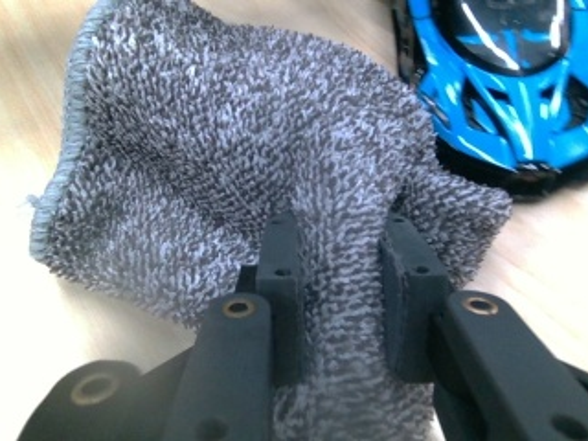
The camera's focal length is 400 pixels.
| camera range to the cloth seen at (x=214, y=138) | 9 cm |
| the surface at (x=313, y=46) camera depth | 10 cm |
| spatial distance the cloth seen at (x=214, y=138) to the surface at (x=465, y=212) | 6 cm |
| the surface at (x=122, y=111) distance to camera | 9 cm |
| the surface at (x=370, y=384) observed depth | 8 cm |
